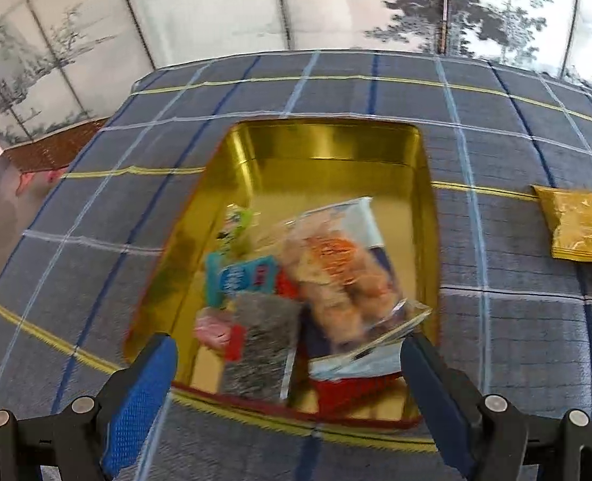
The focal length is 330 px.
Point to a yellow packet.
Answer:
[575,221]

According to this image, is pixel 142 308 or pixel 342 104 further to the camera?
pixel 342 104

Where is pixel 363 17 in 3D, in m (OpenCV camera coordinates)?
(0.203, -0.667, 0.800)

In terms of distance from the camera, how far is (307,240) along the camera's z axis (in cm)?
17.7

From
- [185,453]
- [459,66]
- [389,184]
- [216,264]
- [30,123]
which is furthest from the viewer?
[30,123]

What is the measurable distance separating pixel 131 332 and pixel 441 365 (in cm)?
16.8

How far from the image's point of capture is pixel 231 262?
0.237m

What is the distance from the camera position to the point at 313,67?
46.2 cm

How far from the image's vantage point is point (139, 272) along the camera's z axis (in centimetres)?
26.2

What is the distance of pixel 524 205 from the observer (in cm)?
25.1

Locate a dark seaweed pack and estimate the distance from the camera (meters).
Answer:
[261, 344], 0.155 meters

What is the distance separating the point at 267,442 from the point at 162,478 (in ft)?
0.253

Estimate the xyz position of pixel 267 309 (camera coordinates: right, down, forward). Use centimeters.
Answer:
(-1.4, 3.4, 16.1)

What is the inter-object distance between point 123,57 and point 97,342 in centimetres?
116.5

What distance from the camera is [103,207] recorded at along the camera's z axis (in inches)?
12.86

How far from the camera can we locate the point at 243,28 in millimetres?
892

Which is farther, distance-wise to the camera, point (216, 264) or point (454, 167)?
point (454, 167)

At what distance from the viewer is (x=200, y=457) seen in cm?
16.7

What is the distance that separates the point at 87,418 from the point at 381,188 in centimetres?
27.2
